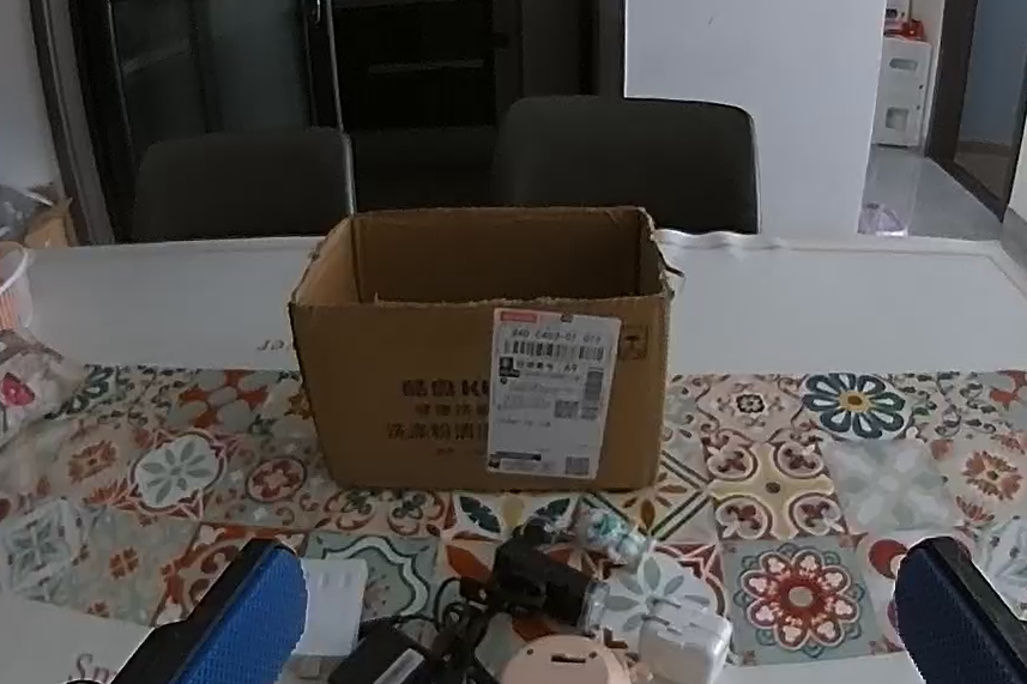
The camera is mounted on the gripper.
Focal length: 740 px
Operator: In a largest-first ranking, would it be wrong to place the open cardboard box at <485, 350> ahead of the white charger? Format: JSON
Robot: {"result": "no"}
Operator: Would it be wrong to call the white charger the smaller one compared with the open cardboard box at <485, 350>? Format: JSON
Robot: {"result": "no"}
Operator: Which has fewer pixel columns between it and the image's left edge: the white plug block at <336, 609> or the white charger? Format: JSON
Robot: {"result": "the white plug block"}
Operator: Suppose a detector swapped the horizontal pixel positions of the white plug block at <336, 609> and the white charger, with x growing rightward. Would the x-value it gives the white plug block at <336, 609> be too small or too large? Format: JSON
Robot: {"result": "too large"}
